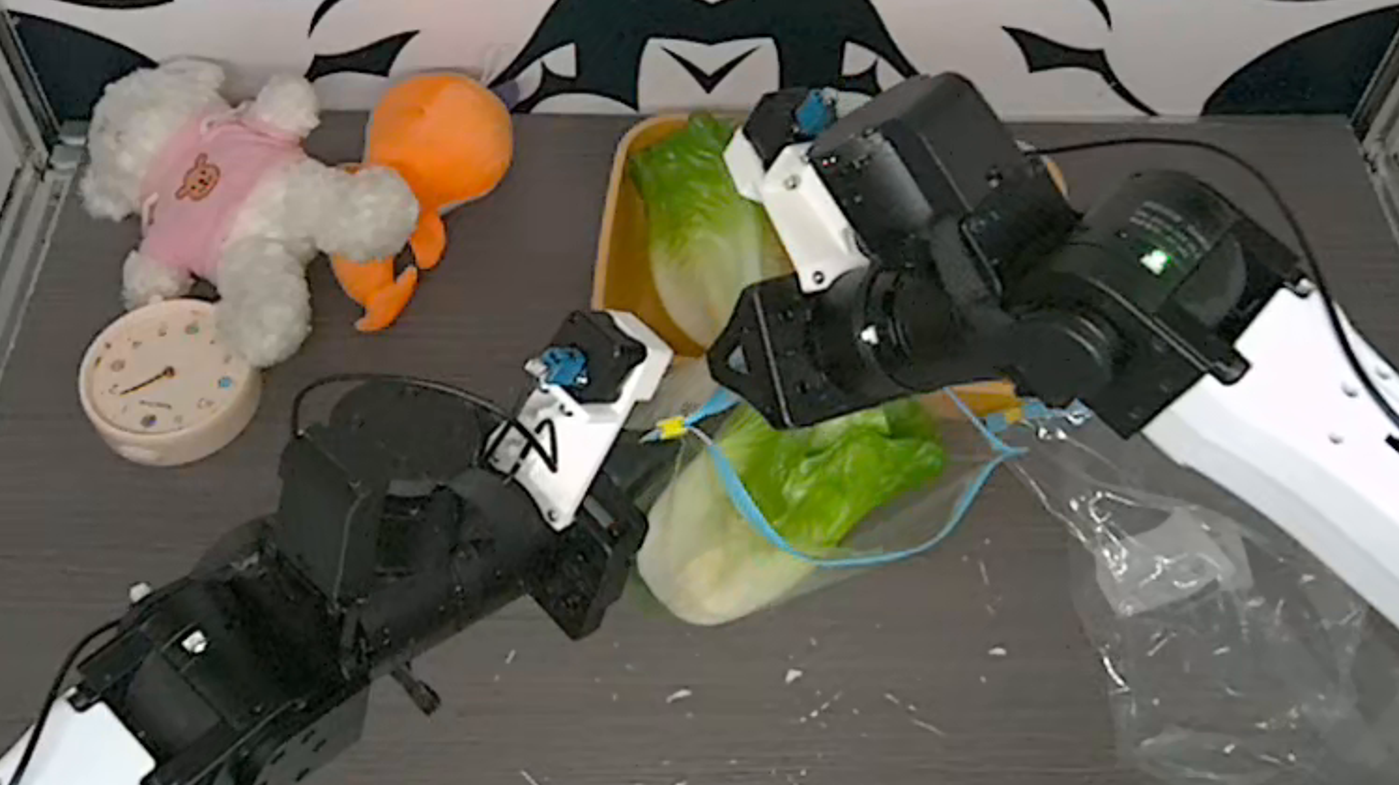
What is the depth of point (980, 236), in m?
0.51
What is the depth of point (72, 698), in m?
0.50
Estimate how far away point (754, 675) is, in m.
0.92
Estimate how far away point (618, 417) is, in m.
0.60
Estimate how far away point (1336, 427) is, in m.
0.46
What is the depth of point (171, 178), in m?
1.08
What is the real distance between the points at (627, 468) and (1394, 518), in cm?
31.0
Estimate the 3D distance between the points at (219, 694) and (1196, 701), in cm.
64.8
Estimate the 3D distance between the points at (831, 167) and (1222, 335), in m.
0.15
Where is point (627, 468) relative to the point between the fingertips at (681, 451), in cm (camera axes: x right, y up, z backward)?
-2.6, 0.1, 6.4
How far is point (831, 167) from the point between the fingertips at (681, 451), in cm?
21.6
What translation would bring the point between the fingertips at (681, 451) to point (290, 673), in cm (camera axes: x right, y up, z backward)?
-14.6, -5.8, 18.4
